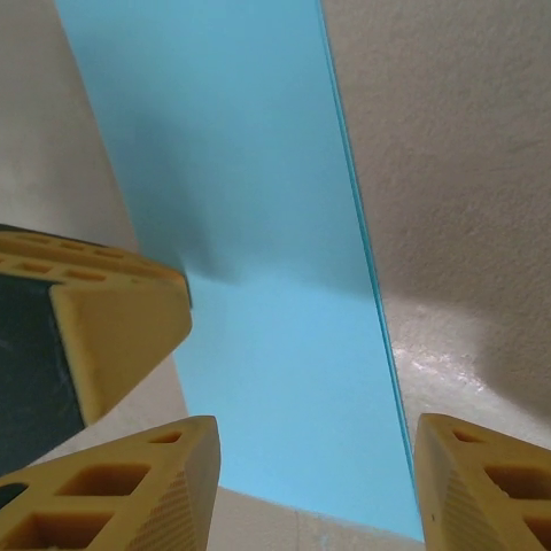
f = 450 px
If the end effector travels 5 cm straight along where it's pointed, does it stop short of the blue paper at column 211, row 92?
yep
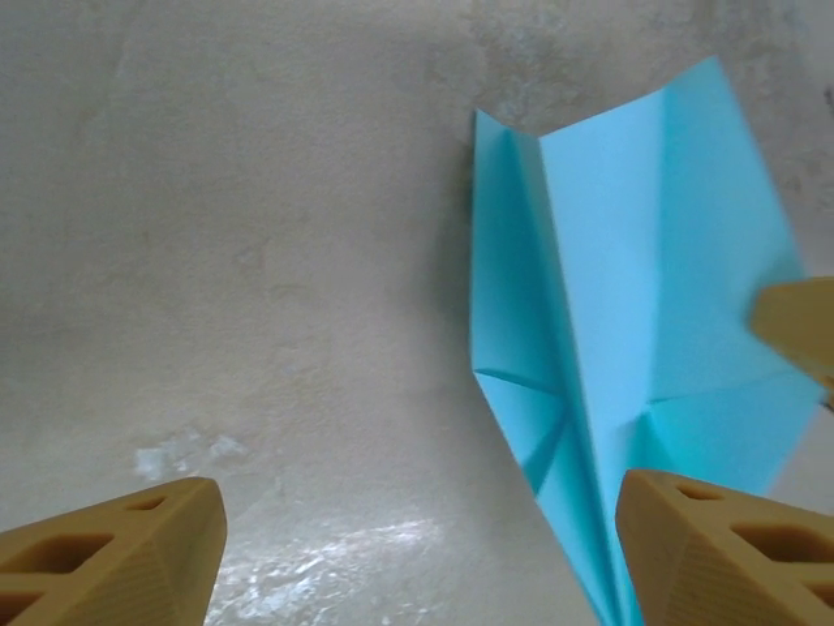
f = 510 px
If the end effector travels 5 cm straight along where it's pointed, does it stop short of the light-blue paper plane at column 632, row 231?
yep
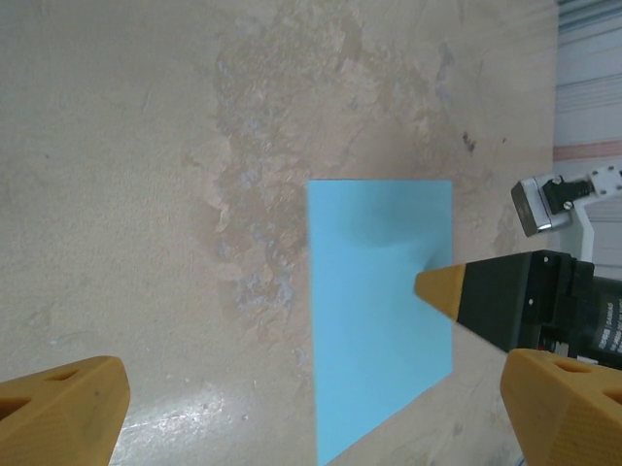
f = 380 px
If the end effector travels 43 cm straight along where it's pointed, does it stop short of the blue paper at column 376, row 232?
nope
